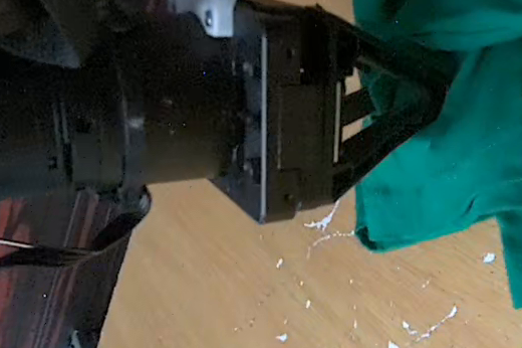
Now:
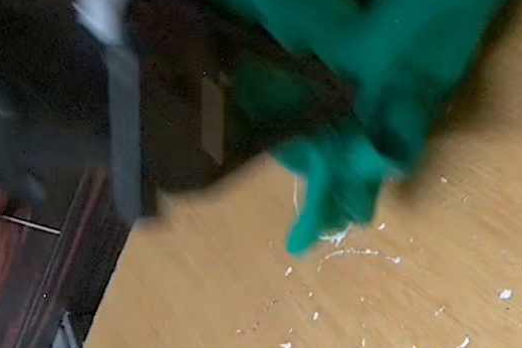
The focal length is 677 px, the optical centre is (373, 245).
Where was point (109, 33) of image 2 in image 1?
moved
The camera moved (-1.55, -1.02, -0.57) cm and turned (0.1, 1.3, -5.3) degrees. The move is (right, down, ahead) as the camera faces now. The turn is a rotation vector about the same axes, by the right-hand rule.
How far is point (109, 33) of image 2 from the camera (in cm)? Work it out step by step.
Match in image 1: it moved, so can't triangulate
Depth by eye ≈ 21.5 cm
